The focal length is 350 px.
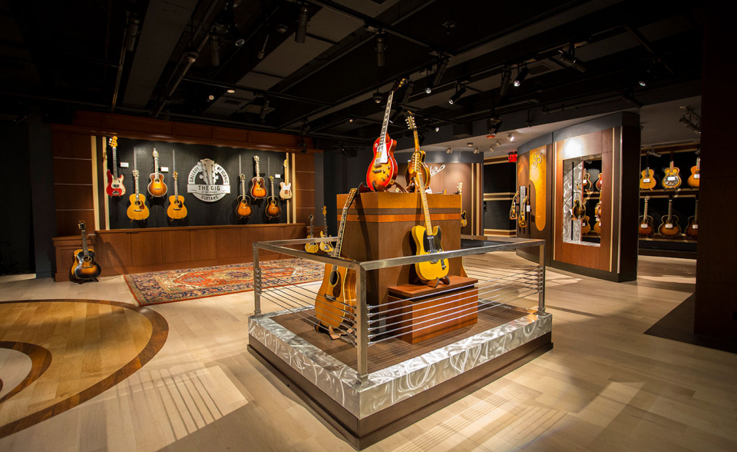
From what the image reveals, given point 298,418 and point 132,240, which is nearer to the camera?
point 298,418

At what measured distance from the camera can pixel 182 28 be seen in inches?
154

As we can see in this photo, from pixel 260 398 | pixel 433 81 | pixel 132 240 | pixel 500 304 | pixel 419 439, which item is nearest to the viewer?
pixel 419 439

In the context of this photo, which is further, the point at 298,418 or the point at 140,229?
the point at 140,229

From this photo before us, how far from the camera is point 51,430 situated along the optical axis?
6.42 feet

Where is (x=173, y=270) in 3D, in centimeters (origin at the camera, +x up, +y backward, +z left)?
(-88, -700, 386)

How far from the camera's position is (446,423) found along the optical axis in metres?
1.97

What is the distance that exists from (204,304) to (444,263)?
3302 millimetres

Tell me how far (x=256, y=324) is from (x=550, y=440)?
2164mm

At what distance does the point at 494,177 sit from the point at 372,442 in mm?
12138

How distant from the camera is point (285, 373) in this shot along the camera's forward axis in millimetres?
2479

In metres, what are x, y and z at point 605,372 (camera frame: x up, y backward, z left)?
(-1.07, -2.58, -1.73)

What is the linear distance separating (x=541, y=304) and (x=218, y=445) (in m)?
2.56

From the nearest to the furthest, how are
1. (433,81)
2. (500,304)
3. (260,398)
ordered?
1. (260,398)
2. (500,304)
3. (433,81)

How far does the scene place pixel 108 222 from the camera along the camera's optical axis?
6758 millimetres

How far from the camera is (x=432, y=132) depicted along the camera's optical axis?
30.2 ft

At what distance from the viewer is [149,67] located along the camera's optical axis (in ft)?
15.8

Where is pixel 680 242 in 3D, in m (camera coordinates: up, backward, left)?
(-0.41, -8.85, -7.83)

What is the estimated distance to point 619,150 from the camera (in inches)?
229

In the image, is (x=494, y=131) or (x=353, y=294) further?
(x=494, y=131)

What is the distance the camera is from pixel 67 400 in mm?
2266

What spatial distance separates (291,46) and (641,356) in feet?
16.6

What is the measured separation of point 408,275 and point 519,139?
6861 millimetres
